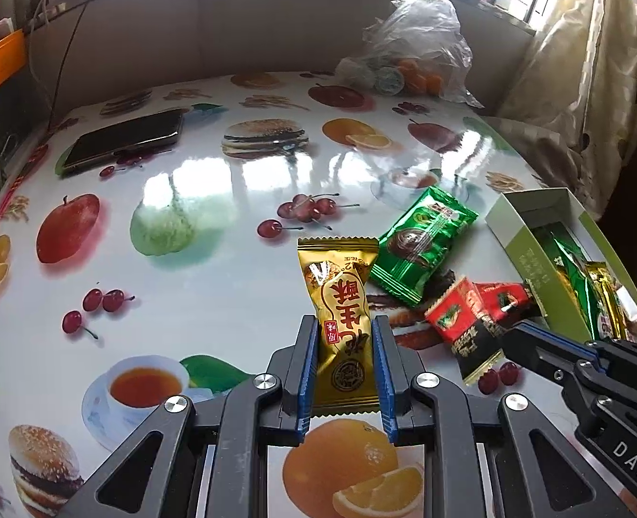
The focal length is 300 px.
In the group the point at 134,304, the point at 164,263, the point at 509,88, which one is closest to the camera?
the point at 134,304

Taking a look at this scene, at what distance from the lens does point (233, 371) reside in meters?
0.158

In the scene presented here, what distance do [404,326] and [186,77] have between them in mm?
500

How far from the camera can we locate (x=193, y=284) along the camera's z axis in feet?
0.616

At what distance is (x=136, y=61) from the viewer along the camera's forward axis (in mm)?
340

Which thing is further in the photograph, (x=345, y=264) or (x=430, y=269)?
(x=430, y=269)

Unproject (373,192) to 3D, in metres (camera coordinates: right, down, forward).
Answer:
(0.049, -0.060, 0.258)

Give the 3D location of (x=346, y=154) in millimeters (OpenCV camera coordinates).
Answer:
(28, -108, 289)

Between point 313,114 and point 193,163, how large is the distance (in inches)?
6.49

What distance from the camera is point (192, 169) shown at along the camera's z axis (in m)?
0.255

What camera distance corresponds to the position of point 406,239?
0.699 ft

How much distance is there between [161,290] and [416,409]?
17.6 centimetres

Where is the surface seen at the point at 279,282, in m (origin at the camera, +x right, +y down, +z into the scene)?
(-0.027, 0.016, 0.196)

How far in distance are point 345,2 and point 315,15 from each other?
0.195ft

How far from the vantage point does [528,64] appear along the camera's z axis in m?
0.460

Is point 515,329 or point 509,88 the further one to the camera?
point 509,88

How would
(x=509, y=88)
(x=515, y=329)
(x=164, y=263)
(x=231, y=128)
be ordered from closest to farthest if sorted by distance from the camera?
(x=515, y=329) → (x=164, y=263) → (x=231, y=128) → (x=509, y=88)

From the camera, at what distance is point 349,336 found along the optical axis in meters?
0.111

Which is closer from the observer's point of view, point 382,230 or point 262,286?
point 262,286

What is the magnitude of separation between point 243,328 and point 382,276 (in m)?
0.099

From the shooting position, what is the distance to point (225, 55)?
0.392 m

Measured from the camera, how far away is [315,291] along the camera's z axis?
4.87 inches

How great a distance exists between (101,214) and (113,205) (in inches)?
0.59
